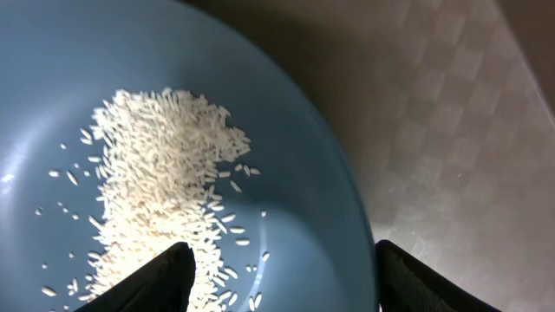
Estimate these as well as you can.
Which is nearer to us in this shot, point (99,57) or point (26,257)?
Point (99,57)

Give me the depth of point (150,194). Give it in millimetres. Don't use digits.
One hundred forty-one millimetres

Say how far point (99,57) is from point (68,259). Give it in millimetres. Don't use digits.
One hundred nine millimetres

